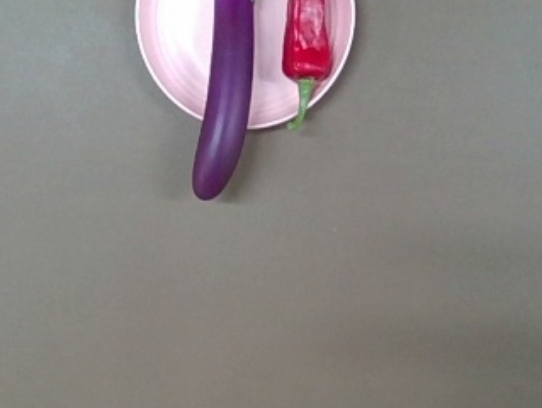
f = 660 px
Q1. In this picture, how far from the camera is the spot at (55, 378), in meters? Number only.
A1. 0.672

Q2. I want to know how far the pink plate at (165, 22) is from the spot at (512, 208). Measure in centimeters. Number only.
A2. 37.3

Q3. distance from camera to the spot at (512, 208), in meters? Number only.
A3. 0.641

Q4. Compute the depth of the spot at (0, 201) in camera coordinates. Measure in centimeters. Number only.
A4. 65.2

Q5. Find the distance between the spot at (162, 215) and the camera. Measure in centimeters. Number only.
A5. 65.0

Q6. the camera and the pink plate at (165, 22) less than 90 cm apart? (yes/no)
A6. Yes

